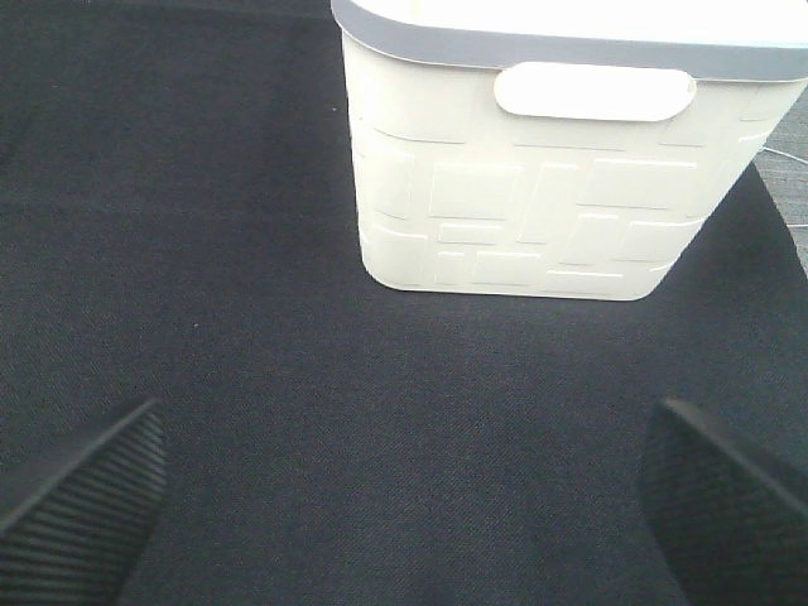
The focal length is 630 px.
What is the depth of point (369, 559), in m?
0.314
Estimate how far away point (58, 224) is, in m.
0.437
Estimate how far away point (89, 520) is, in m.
0.085
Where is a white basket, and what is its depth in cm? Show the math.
Location: (557, 191)
Edge pixels: (352, 150), (759, 150)
Size in the image = 759 - 352 = 407 px
Actual size ≈ 20.5 cm
Distance = focal length * actual size / size in the image = 630 * 20.5 / 407 = 31.7 cm
